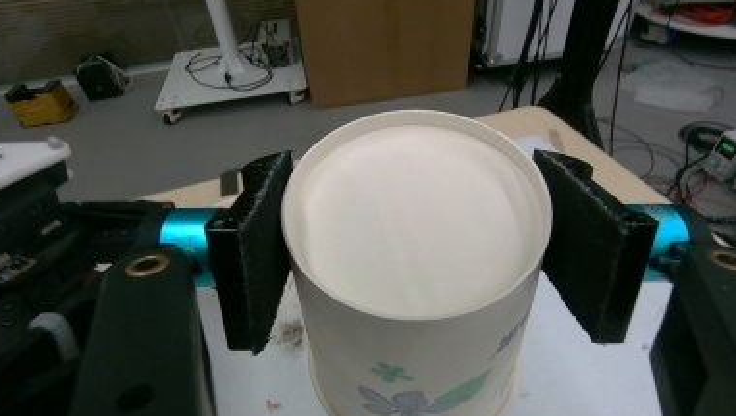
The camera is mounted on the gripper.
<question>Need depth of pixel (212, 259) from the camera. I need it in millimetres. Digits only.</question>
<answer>77</answer>
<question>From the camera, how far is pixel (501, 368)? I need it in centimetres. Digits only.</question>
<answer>9.8</answer>
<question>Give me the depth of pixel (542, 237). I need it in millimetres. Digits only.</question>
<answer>84</answer>
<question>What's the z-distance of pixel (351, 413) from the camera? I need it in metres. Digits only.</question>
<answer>0.108</answer>
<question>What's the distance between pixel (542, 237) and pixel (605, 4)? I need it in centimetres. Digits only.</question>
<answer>123.1</answer>
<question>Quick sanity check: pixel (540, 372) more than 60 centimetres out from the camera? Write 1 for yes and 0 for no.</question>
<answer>0</answer>
